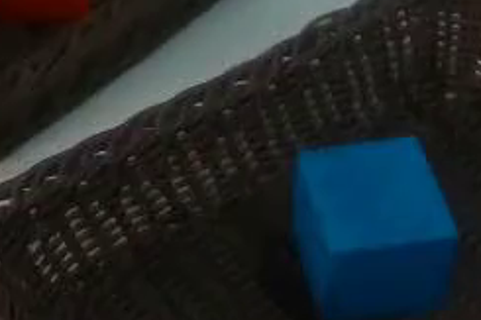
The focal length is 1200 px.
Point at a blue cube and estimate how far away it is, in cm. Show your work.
Location: (372, 220)
Opposite edges: (362, 144), (386, 317)
Span in the image = √((386 − 362)² + (317 − 144)²) = 175 px
Physical span ≈ 6.9 cm
Depth = focal length × physical span / span in the image = 1200 × 6.9 / 175 = 47.3 cm
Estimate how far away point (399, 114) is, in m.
0.549
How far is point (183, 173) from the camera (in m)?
0.502
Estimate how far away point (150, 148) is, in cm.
48.9
